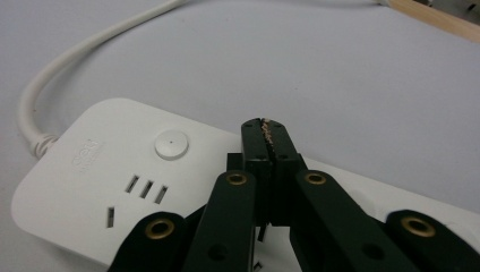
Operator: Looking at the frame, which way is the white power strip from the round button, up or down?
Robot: down
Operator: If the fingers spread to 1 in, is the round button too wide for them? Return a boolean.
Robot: False
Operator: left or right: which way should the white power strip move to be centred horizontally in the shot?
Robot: right
